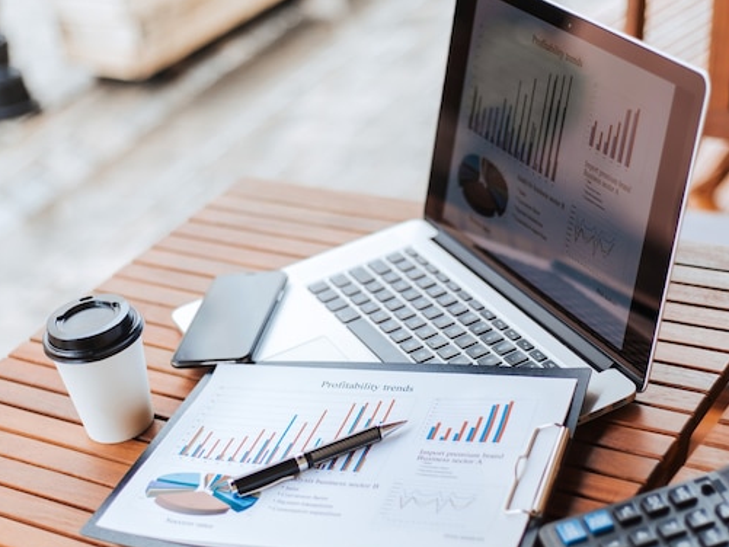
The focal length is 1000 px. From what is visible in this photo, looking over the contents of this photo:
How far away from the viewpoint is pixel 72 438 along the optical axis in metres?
0.87

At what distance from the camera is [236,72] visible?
305 centimetres

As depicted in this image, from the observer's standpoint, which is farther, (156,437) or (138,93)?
(138,93)

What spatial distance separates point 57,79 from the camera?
3053 millimetres

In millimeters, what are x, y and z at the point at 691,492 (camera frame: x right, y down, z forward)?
(226, 151, 692)

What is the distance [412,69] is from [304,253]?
200cm

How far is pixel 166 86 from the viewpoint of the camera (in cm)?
299

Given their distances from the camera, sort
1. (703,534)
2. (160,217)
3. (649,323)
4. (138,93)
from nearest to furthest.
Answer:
(703,534)
(649,323)
(160,217)
(138,93)

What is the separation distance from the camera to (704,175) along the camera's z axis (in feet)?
7.43

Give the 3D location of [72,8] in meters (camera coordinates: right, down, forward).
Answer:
(-0.83, -0.75, 2.84)

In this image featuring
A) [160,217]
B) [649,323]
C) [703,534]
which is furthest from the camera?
[160,217]

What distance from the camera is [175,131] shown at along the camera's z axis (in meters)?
2.75

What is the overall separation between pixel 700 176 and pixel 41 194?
1587mm

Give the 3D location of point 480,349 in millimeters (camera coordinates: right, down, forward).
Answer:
(103, 67, 884)

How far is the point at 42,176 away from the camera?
2.57 metres

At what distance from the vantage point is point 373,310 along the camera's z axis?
3.15 feet

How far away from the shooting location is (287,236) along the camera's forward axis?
1146 mm

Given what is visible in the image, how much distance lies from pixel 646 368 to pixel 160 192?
185cm

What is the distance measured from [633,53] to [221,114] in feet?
7.09

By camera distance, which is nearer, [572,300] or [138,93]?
[572,300]

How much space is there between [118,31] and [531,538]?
245cm

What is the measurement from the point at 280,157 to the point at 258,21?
0.98 m

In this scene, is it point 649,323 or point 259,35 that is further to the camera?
point 259,35
